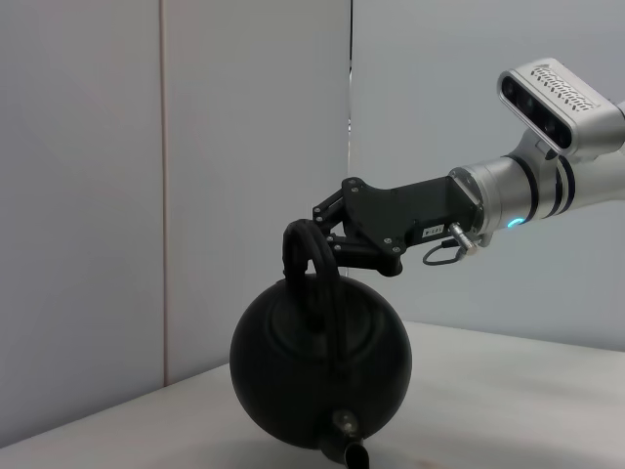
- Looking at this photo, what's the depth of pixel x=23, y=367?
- Looks like 49.2 centimetres.
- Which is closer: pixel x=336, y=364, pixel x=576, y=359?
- Pixel x=336, y=364, it seems.
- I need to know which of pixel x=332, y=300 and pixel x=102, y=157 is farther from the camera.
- Probably pixel x=102, y=157.
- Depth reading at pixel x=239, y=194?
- Looks like 71.0 centimetres.
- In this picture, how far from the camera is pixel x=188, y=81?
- I'd estimate 62.6 centimetres.
